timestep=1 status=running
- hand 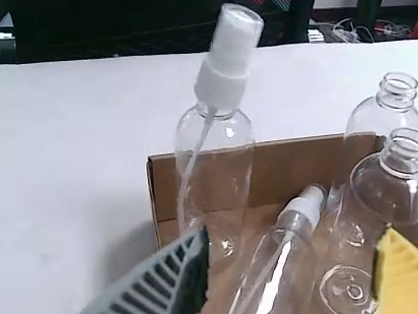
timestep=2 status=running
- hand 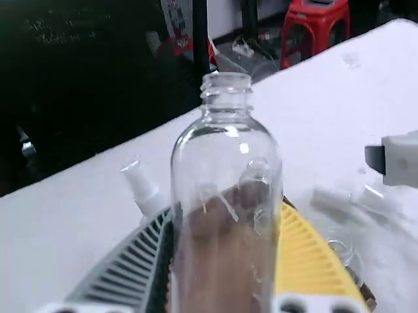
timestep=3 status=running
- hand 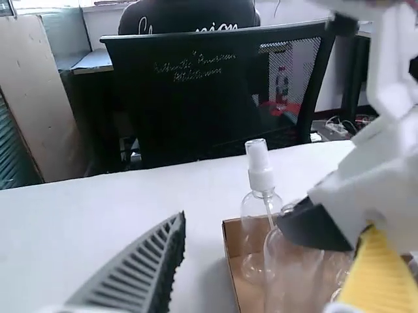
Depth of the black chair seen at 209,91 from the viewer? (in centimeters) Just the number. 58.9
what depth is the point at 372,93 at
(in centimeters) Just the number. 11.5
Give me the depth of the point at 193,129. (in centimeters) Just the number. 63.0
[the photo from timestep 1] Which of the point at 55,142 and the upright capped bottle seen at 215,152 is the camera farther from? point at 55,142
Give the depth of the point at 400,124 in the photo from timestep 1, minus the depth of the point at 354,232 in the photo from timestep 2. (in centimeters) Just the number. -6.5
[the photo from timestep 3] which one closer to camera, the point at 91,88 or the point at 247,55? point at 247,55
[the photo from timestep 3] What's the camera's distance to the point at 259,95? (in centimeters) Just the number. 61.7
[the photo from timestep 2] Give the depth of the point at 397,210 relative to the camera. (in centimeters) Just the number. 30.8
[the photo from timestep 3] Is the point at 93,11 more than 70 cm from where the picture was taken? Yes.
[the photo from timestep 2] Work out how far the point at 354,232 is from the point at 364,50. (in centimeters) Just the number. 38.4
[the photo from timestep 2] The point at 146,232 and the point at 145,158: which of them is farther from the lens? point at 145,158
